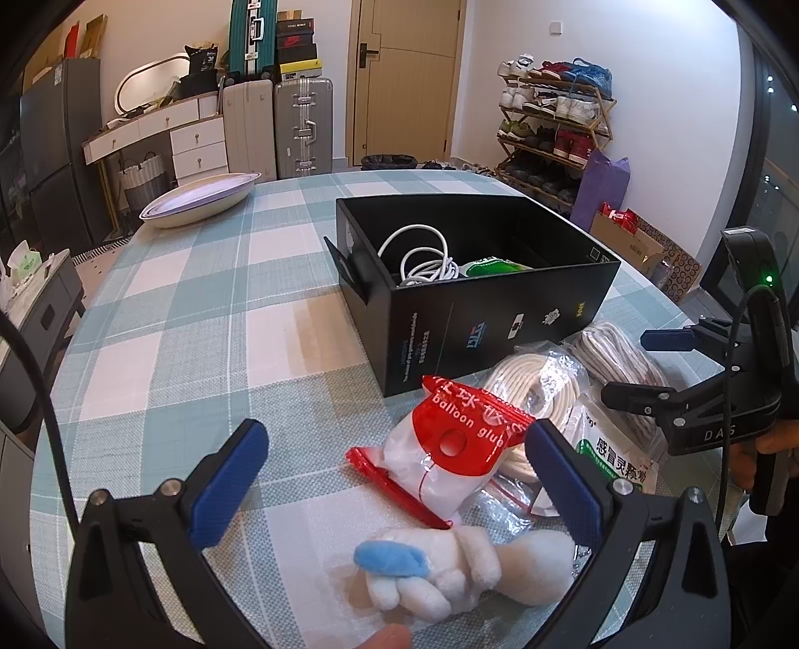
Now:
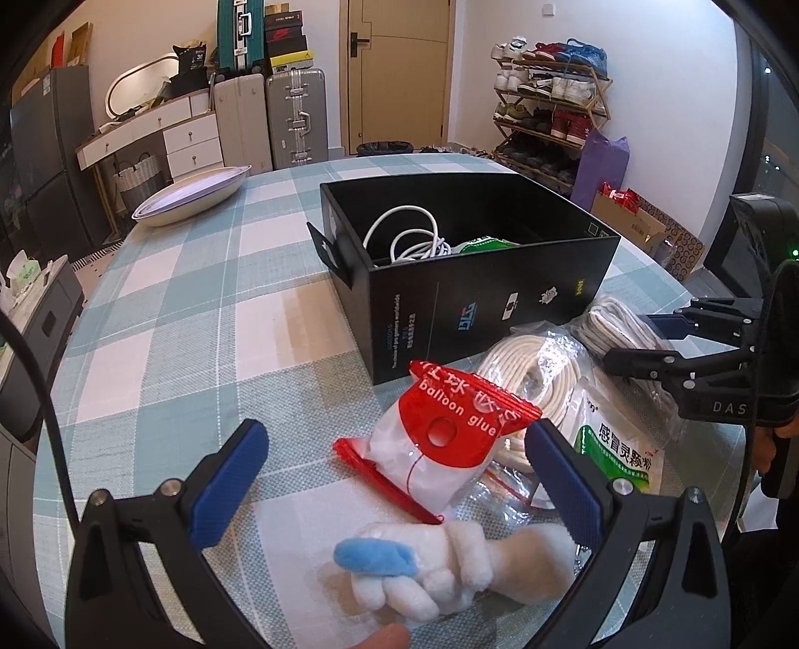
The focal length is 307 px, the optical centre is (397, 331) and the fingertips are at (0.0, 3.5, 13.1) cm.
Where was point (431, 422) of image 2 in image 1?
[442, 433]
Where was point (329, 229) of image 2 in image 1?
[344, 244]
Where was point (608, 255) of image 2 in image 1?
[609, 279]
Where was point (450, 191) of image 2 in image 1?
[458, 212]
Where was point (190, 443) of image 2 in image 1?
[199, 447]
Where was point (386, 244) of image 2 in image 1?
[396, 261]
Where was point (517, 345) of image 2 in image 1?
[521, 363]
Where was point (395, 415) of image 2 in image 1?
[408, 426]
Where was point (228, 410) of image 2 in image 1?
[239, 416]
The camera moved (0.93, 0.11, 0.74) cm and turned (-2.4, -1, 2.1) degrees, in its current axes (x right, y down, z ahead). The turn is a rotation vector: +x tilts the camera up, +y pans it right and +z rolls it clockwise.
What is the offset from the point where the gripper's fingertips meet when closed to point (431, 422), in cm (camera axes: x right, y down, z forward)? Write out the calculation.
Same point in image 1: (442, 433)
Lens distortion: too large to triangulate
Estimated depth ≈ 11.8 cm
Right of the camera = (x − centre x) × depth ÷ focal length = (431 − 397) × 11.8 ÷ 307 = 1.3 cm
Down from the camera = (y − centre y) × depth ÷ focal length = (422 − 331) × 11.8 ÷ 307 = 3.5 cm
From the fingertips = (right, down, depth) − fingertips = (1.3, 3.5, 11.8) − (0.0, 3.5, 13.1) = (1.3, 0.0, -1.3) cm
If I closed now, would that point be between the fingertips? yes
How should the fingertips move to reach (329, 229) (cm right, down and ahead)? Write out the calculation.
Same point in image 1: (344, 244)
Lens distortion: too large to triangulate
Estimated depth ≈ 18.8 cm
Right of the camera ≈ -4.4 cm
Down from the camera ≈ -6.6 cm
From the fingertips = (right, down, depth) − fingertips = (-4.4, -6.6, 18.8) − (0.0, 3.5, 13.1) = (-4.4, -10.1, 5.7) cm
If I closed now, would that point be between the fingertips? no
